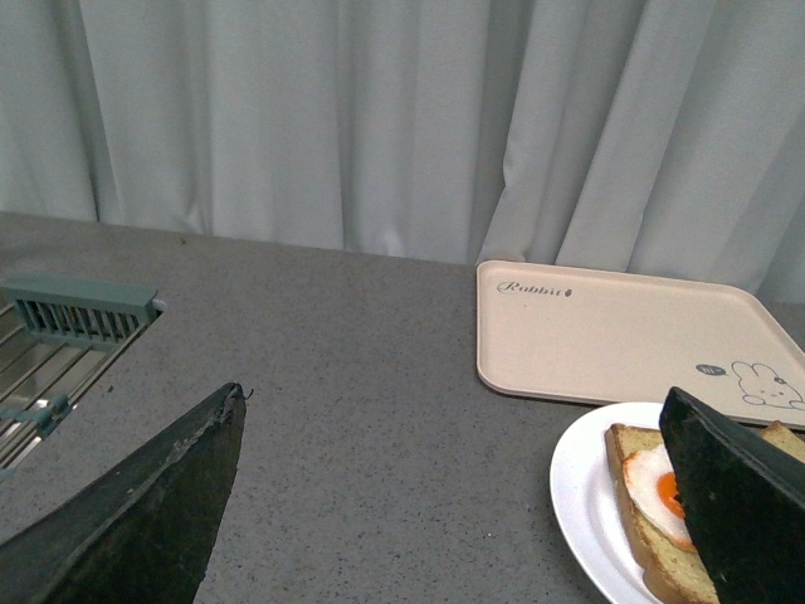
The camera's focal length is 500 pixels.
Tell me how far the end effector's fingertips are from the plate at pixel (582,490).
Estimated at 33.4 cm.
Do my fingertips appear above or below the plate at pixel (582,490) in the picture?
In the picture, the fingertips are above the plate at pixel (582,490).
